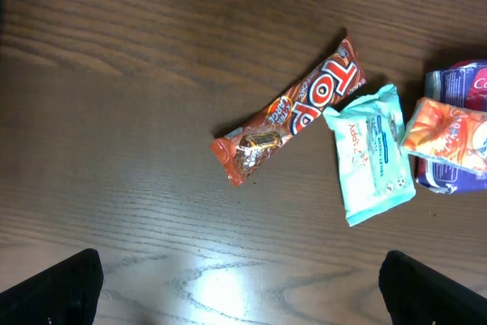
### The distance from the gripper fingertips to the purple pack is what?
29.4 cm

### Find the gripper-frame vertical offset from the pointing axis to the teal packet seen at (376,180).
down: 7.1 cm

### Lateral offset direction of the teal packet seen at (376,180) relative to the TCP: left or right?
right

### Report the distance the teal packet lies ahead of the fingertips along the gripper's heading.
18.4 cm

